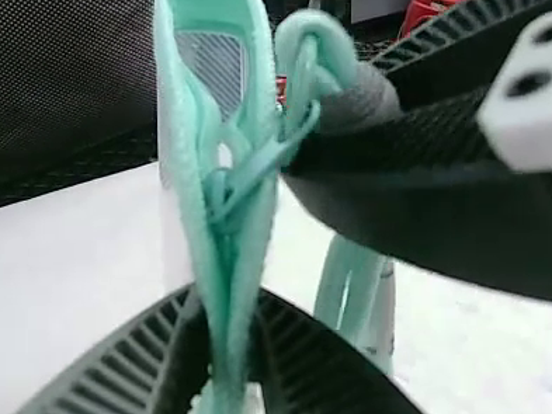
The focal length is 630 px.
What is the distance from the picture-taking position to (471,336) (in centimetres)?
33.7

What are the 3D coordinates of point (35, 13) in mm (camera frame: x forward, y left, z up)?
(591, 229, 184)

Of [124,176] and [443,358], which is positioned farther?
[124,176]

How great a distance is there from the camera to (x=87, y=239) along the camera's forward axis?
40.4cm

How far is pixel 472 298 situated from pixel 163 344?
28.1 centimetres

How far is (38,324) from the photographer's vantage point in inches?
13.87

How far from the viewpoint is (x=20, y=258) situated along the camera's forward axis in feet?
1.302

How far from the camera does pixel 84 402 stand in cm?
9.3

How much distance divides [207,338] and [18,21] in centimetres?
56.4

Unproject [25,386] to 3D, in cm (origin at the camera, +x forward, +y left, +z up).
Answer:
(32.2, 12.6, -9.0)

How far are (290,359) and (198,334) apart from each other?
0.020 meters

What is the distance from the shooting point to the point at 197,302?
0.398 feet

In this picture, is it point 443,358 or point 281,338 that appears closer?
point 281,338

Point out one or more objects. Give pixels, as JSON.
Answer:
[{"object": "mint pouch", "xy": [211, 117]}]

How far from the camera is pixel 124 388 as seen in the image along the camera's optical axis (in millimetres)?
97

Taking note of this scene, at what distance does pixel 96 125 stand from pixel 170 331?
62.1cm

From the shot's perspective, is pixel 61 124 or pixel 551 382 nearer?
pixel 551 382

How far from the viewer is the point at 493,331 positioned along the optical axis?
339 millimetres
